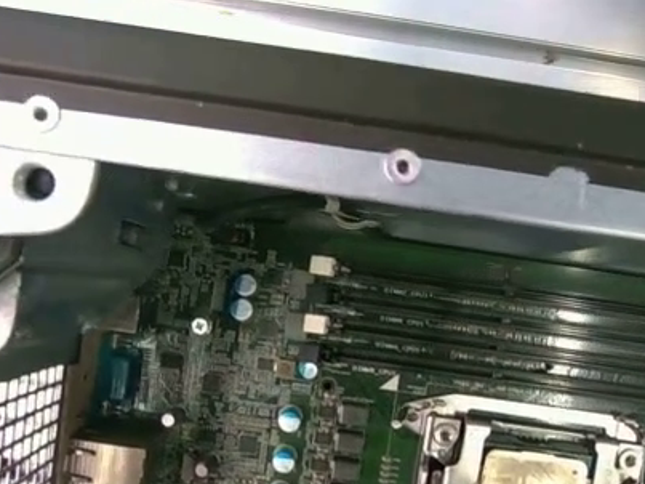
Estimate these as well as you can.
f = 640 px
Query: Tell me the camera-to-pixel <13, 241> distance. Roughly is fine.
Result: about 10 centimetres
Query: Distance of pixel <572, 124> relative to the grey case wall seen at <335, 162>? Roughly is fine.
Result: about 3 centimetres
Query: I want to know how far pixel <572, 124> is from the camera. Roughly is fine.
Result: about 9 centimetres
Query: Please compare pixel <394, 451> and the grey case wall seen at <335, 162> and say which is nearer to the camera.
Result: the grey case wall seen at <335, 162>
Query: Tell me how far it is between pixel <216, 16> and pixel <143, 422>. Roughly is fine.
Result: about 16 centimetres
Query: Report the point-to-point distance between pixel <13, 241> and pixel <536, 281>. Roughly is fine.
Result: about 19 centimetres
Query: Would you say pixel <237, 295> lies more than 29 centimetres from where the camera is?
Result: nope
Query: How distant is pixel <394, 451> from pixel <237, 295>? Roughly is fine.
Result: about 8 centimetres
